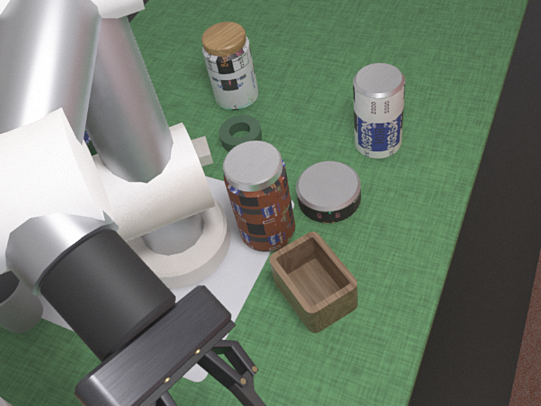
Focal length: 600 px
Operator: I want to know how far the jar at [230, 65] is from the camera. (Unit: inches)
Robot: 34.1 in
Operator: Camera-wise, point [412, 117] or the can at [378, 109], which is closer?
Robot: the can at [378, 109]
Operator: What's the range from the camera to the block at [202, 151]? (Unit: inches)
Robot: 34.2 in
